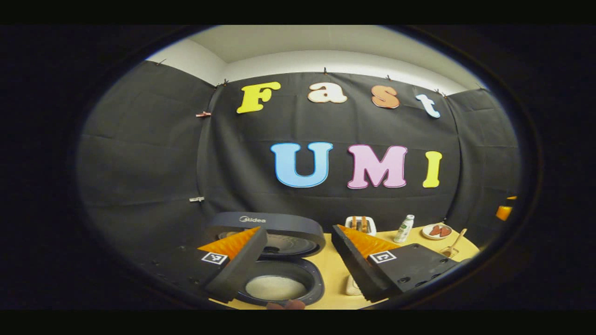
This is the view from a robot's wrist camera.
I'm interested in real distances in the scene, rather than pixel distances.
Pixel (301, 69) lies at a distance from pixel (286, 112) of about 44 centimeters.
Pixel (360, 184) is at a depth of 74 centimeters.
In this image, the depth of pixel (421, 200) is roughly 64 centimeters.
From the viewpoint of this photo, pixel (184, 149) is 71 centimeters away.
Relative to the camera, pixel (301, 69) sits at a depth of 82 centimeters.
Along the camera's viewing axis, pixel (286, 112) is 79 centimeters out.
